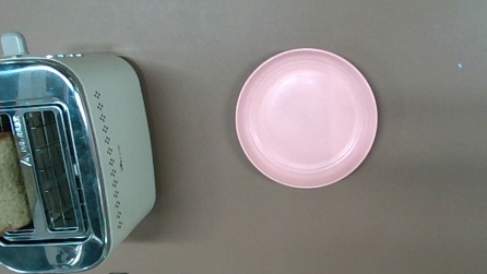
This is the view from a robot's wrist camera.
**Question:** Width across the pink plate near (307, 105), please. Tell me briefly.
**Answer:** It's about 19.8 cm across.

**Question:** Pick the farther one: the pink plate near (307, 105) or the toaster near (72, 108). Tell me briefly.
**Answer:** The pink plate sits farther back.

